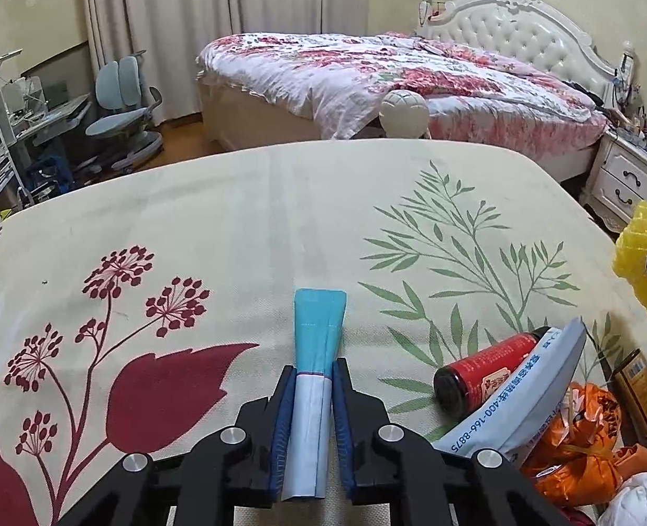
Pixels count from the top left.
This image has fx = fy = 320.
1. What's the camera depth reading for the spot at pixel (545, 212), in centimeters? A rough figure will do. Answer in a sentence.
The z-distance from the camera to the spot at pixel (545, 212) is 25 centimetres.
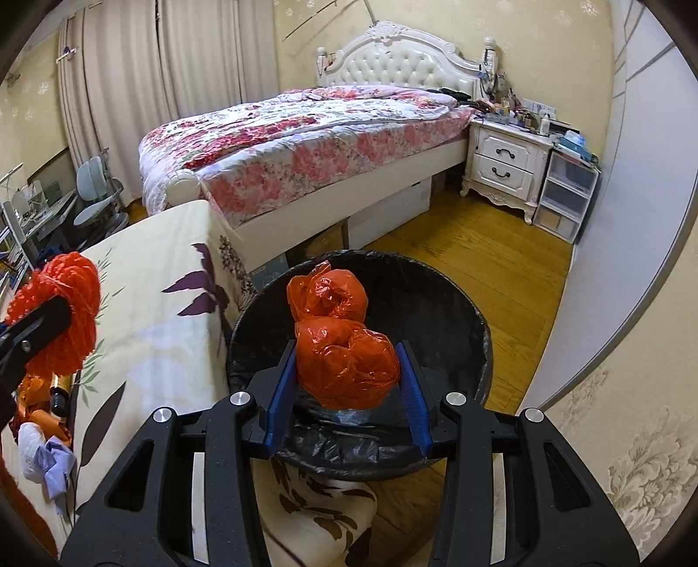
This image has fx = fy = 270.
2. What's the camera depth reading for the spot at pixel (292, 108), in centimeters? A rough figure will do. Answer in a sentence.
The z-distance from the camera to the spot at pixel (292, 108) is 116 centimetres.
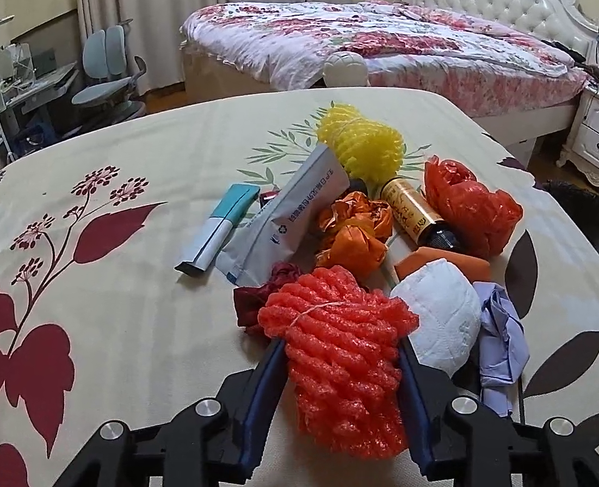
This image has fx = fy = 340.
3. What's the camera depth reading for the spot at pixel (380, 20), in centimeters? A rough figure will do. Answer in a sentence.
The z-distance from the camera to the spot at pixel (380, 20) is 115 centimetres.
